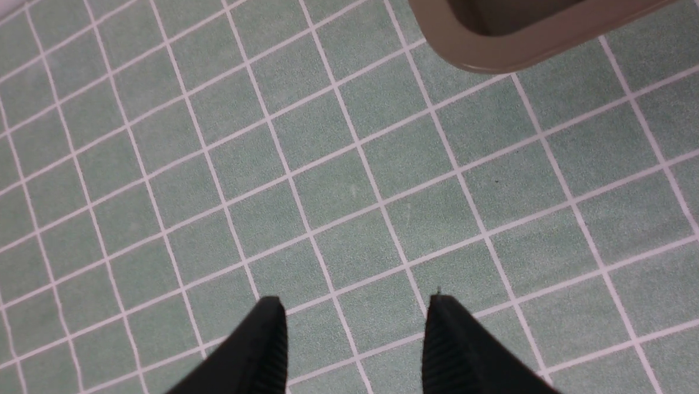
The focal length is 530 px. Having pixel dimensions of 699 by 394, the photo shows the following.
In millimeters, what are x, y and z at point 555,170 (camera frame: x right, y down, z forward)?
(112, -14, 291)

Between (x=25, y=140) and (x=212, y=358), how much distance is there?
372 mm

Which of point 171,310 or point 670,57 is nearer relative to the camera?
point 670,57

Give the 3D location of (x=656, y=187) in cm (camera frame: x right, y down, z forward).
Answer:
(15.8, -0.5, 27.8)

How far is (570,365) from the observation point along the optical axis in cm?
28.3

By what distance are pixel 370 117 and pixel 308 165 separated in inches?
1.87

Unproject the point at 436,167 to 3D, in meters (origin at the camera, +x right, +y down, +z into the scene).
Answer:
(0.050, -0.017, 0.307)

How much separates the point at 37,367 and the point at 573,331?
1.147 ft

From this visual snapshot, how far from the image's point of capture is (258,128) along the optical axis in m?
0.338

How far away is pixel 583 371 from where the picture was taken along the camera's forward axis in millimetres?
281

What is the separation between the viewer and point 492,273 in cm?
29.6

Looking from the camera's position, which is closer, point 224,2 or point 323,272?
point 323,272

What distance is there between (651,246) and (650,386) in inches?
2.81

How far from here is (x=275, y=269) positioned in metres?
0.329

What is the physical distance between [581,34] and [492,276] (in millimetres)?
138

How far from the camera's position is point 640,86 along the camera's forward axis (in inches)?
11.13

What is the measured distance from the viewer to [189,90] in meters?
0.352

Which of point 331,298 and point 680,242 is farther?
point 331,298

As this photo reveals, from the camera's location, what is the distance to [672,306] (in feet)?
0.895

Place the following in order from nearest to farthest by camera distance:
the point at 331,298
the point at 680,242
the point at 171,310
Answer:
the point at 680,242 → the point at 331,298 → the point at 171,310

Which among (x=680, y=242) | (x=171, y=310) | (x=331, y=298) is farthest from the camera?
(x=171, y=310)

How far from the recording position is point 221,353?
0.088 meters

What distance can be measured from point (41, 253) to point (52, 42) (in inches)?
5.98
